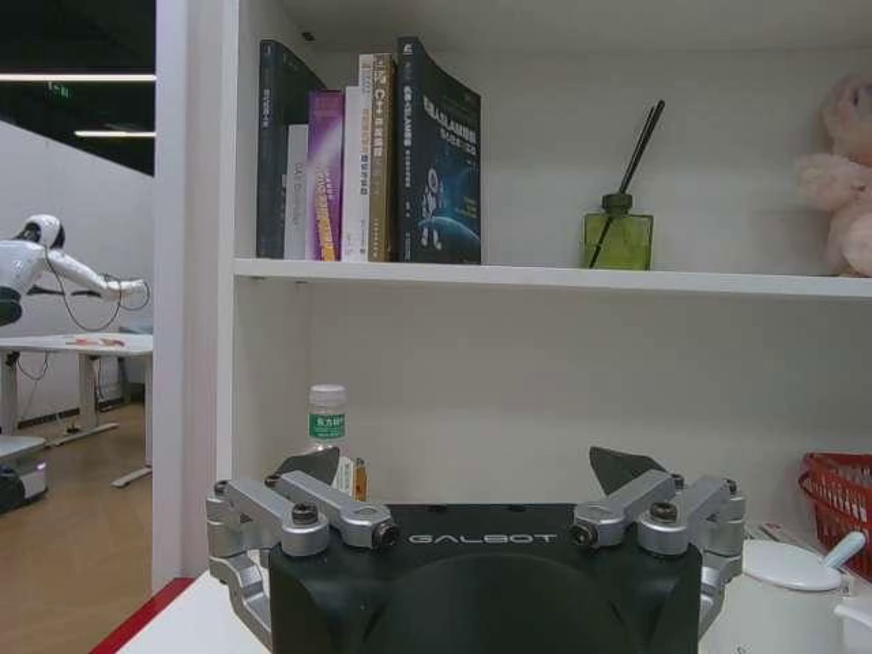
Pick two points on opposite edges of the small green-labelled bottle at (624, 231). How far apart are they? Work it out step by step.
Actual span ≈ 9.0 cm
Edge pixels: (584, 229), (652, 233)
Span in pixels = √((652 - 584)² + (233 - 229)²) = 68 px
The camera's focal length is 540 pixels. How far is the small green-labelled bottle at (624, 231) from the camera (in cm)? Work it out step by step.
Distance from the camera = focal length × actual span / span in pixels = 540 × 9.0 / 68 = 71.5 cm
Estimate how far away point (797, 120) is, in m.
0.729
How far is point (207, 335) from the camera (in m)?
0.858
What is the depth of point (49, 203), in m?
4.178
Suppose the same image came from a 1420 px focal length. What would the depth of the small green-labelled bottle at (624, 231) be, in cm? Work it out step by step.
Distance from the camera = focal length × actual span / span in pixels = 1420 × 9.0 / 68 = 187.9 cm
